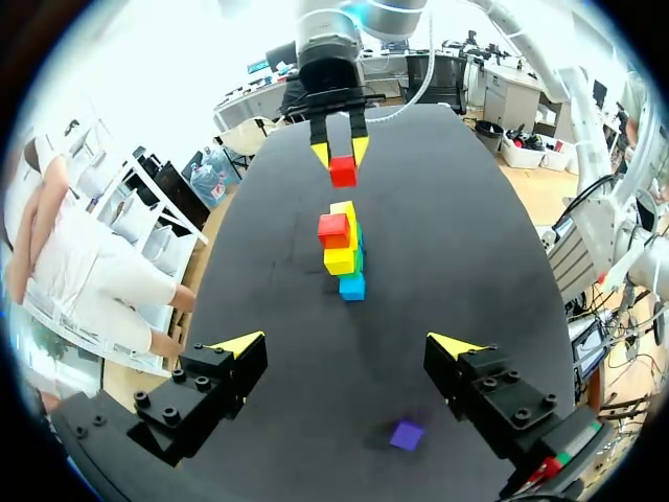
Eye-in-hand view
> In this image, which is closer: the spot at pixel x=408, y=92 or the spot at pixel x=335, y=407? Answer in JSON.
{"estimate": "spot at pixel x=335, y=407"}
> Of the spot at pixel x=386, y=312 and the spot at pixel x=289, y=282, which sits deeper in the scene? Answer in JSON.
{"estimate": "spot at pixel x=289, y=282"}
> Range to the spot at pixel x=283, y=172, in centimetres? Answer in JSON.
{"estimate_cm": 53.9}
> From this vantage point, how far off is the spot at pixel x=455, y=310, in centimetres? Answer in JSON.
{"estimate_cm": 27.1}
